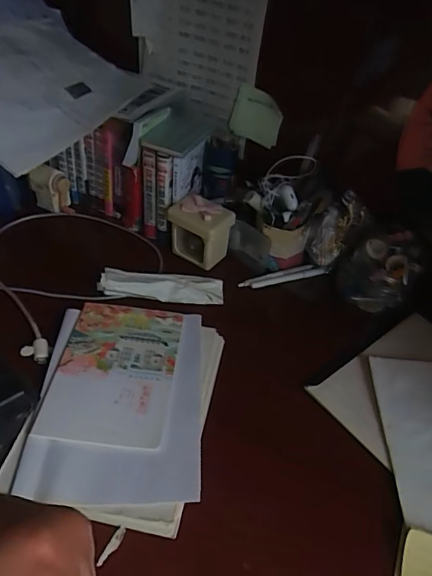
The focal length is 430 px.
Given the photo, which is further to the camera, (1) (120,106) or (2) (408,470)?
(1) (120,106)

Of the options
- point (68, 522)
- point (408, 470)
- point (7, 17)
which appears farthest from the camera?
point (7, 17)

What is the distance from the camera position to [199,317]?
619 millimetres

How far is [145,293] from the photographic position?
649 mm

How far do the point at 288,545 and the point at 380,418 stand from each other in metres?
0.195

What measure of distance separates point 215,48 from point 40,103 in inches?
10.92

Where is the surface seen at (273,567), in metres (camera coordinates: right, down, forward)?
(0.056, 0.271, 0.412)

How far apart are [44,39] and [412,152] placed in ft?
1.892

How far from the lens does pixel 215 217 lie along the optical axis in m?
0.671

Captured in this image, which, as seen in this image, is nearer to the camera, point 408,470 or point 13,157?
point 408,470

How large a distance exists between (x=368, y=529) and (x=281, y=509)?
0.092 m

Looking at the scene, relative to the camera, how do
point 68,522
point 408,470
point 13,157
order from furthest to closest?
point 13,157 > point 408,470 > point 68,522

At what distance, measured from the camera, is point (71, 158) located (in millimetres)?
769

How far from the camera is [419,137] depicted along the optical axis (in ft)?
1.975

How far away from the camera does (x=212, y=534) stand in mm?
430

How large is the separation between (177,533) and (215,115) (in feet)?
2.034

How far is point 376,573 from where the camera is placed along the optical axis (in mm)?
405

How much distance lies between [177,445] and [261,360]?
0.566ft

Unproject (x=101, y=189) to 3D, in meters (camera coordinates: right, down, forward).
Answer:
(-0.204, -0.175, 0.781)

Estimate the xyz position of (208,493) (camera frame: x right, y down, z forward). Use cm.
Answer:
(-0.8, 22.0, 45.8)

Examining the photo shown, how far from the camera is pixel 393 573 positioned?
0.407 m

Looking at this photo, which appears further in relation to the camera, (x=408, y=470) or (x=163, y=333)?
(x=163, y=333)

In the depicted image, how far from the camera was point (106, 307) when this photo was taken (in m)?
0.614
